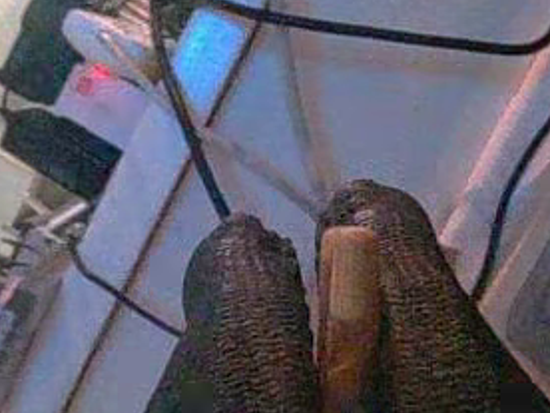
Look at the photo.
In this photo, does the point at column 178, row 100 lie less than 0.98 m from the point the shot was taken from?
Yes
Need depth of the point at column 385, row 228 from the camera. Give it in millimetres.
84 mm
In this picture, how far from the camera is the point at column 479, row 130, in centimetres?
48 cm
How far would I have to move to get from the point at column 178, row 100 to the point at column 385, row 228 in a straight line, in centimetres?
37 cm
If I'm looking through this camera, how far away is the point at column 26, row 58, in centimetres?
53 cm
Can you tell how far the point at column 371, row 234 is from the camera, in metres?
0.08 m
